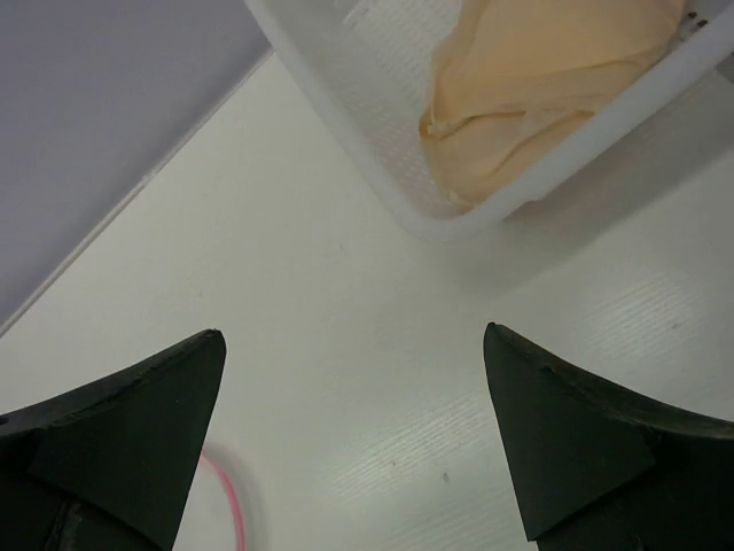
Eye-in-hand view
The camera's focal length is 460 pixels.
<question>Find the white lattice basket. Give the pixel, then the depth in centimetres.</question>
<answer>(x=379, y=172), 27 centimetres</answer>
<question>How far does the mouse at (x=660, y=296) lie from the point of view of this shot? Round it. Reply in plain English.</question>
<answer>I don't see a mouse.</answer>
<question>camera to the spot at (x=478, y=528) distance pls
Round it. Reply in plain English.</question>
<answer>Around 29 centimetres.</answer>
